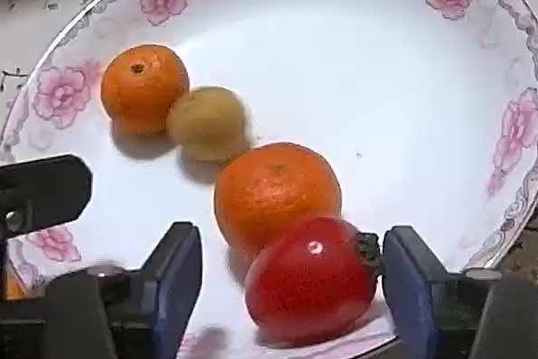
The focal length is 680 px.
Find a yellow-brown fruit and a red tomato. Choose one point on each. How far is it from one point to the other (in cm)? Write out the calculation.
Yellow-brown fruit: pixel (207, 124), depth ≈ 21.9 cm
Red tomato: pixel (311, 279), depth ≈ 15.7 cm
Gap across the image ≈ 4.6 cm
Depth gap = 21.9 − 15.7 = 6.2 cm
Total distance = √(gap across the image² + depth gap²) = √(4.6² + 6.2²) = 7.7 cm
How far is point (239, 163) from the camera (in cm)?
19.6
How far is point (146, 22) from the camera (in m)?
0.269
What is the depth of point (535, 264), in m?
0.186
